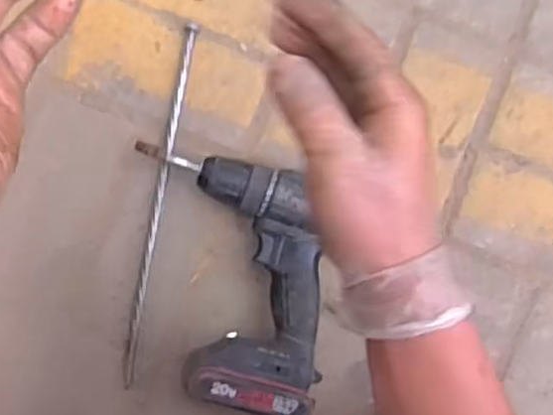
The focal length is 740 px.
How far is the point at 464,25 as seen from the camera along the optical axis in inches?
27.87

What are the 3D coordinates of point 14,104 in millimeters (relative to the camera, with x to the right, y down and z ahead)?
(-102, -40, 283)

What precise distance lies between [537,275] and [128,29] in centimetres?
45.4

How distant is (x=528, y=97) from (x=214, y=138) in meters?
0.31

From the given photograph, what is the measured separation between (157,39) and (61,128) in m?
0.12

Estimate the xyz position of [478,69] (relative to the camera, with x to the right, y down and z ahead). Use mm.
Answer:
(194, -133, 716)

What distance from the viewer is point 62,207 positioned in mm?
670

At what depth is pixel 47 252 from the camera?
0.67 m

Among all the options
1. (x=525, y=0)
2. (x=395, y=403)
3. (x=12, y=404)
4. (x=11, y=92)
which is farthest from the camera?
(x=525, y=0)

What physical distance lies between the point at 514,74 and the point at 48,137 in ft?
1.46

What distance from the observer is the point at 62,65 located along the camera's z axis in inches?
26.52

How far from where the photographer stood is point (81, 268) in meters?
0.67

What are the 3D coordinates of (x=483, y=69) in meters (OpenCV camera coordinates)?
(0.200, -0.133, 0.716)

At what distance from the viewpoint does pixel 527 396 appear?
0.72m

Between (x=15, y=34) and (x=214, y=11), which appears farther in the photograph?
(x=214, y=11)

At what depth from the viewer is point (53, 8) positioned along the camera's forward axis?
11.51 inches

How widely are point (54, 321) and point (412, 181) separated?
0.44 meters

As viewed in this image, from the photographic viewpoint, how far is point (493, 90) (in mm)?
717

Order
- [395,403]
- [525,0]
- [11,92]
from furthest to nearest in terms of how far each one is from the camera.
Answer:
[525,0]
[395,403]
[11,92]

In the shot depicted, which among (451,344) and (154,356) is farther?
(154,356)

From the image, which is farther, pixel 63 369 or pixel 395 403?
pixel 63 369

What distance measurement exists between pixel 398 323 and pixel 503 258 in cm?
41.1

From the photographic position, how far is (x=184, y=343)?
2.190 ft
